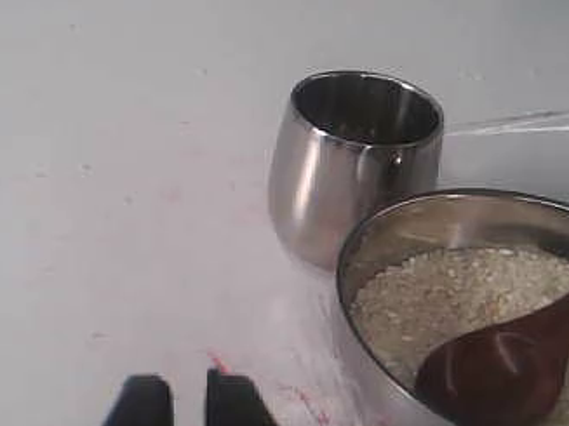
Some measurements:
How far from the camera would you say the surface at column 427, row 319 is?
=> 42.2 cm
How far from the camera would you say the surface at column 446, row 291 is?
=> 43.5 cm
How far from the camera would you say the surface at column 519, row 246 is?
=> 45.5 cm
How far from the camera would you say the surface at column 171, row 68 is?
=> 62.3 cm
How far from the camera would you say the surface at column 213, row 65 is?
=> 63.4 cm
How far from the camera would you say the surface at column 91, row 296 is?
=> 43.9 cm
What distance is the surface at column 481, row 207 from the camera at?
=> 44.3 cm
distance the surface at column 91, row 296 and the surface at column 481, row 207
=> 20.3 cm
